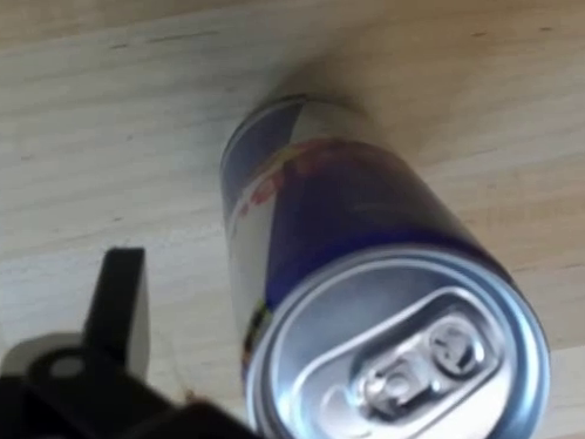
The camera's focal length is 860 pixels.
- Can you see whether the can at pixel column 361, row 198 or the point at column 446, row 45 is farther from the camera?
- the point at column 446, row 45
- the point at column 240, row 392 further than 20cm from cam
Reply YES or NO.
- YES
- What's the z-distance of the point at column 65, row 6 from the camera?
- 23.6cm
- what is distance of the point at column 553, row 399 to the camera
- 29.4cm
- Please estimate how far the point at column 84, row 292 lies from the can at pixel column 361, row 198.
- 12.7cm
